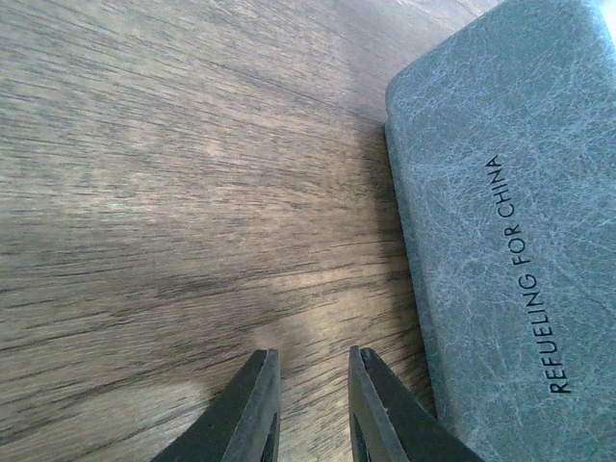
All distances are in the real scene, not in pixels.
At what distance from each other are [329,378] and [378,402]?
0.167ft

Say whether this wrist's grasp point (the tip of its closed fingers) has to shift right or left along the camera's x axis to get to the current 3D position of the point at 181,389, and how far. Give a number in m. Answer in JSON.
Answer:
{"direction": "left", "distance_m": 0.030}

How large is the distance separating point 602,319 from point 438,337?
4.7 cm

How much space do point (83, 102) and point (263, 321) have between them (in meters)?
0.070

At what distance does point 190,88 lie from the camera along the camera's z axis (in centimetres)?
10.8

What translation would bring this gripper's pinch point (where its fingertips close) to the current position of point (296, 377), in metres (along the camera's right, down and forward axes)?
(-0.005, 0.006, 0.011)

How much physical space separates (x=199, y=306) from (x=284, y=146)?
0.060m

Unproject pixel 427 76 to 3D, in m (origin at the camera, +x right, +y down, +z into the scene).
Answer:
(0.042, -0.058, 0.137)

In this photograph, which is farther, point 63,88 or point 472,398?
point 472,398

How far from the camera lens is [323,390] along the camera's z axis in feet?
0.364

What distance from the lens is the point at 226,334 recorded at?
0.096 meters

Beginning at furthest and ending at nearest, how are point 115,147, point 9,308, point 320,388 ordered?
1. point 320,388
2. point 115,147
3. point 9,308

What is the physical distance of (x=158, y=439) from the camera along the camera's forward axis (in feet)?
0.260

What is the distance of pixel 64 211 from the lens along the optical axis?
7.9cm

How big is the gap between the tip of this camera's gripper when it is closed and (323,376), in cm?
1.9

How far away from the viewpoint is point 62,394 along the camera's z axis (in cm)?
7.1

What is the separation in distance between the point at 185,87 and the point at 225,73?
0.017 meters

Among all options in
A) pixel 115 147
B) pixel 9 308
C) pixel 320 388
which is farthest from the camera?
pixel 320 388

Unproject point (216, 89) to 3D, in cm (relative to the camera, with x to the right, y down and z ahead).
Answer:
(-2.9, -4.4, 11.4)

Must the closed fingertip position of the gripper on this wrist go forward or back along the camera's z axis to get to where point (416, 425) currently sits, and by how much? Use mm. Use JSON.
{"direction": "back", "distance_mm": 38}

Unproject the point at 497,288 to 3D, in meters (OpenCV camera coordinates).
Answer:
(0.054, 0.016, 0.110)

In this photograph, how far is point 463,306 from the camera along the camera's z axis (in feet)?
0.386

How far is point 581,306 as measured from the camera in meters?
0.094

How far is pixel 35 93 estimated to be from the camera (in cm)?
8.1

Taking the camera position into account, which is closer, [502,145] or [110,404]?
[110,404]

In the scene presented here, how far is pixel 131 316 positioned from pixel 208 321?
18 millimetres
